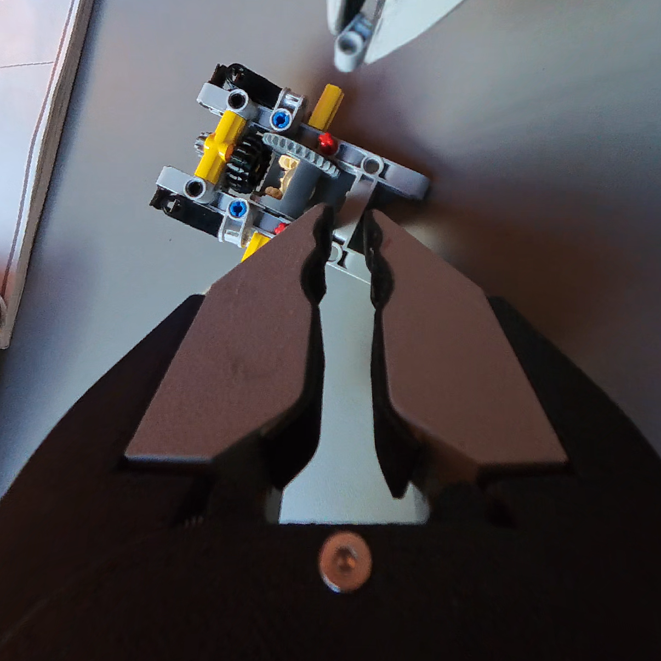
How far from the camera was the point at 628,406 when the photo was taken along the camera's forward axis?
123 mm

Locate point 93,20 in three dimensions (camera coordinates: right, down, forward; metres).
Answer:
(-0.121, -0.159, 0.205)

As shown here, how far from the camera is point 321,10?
16.0 cm

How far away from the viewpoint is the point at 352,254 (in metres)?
0.142

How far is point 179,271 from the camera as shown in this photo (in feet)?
0.584

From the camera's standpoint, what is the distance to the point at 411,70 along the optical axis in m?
0.146

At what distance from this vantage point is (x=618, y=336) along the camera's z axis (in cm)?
12.3

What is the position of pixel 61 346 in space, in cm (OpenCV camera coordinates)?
(-11.4, 0.4, 19.8)

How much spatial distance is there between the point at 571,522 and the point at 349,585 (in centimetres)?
3.0

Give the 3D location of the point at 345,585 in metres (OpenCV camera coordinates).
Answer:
(0.002, 0.029, 0.058)

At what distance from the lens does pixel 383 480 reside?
14.6cm

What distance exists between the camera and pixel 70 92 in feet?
0.679

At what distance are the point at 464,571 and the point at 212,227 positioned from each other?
12.2 cm

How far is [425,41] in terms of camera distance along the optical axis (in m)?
0.144
